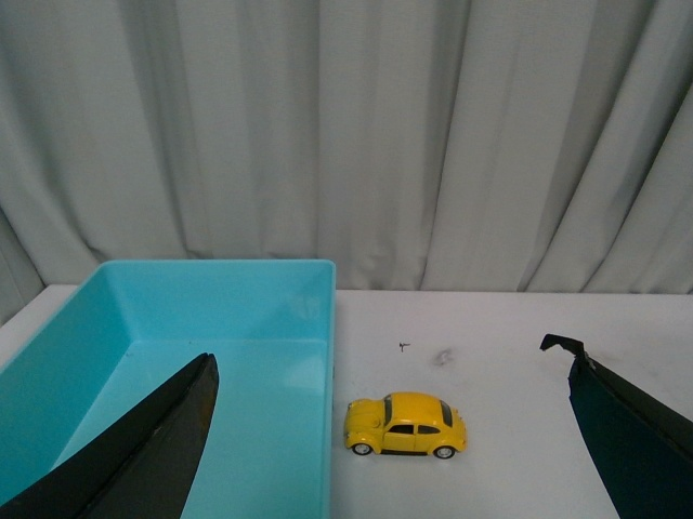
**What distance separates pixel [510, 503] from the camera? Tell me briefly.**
The camera is separated from pixel [510, 503] by 33.9 centimeters.

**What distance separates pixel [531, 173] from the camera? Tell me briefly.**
The camera is separated from pixel [531, 173] by 46.8 centimeters.

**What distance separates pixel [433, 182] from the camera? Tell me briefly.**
The camera is separated from pixel [433, 182] by 49.0 centimeters.

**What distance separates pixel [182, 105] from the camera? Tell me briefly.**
The camera is separated from pixel [182, 105] by 44.4 centimeters.

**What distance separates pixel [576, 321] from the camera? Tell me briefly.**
The camera is separated from pixel [576, 321] by 53.9 centimeters.

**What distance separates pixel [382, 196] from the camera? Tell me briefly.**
The camera is separated from pixel [382, 196] by 49.1 centimeters.

